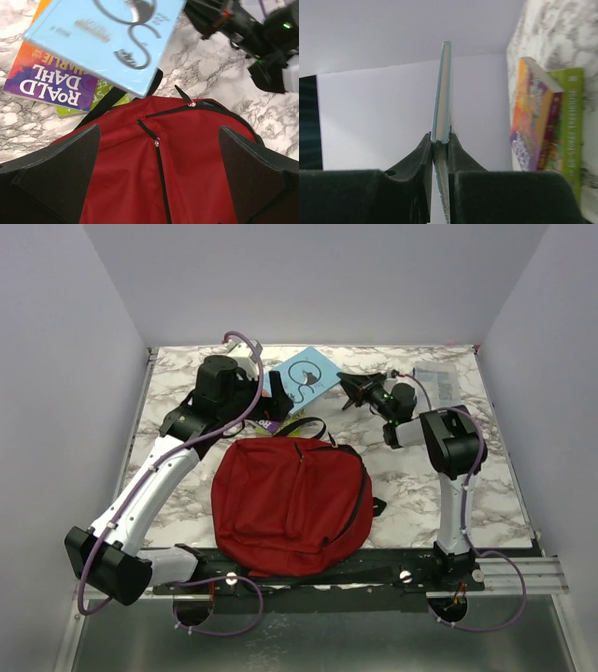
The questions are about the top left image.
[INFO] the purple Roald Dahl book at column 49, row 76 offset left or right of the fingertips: Left by 7.5 in.
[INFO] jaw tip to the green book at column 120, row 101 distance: 10.2 in.
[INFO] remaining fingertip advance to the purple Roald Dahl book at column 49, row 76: 6.8 in.
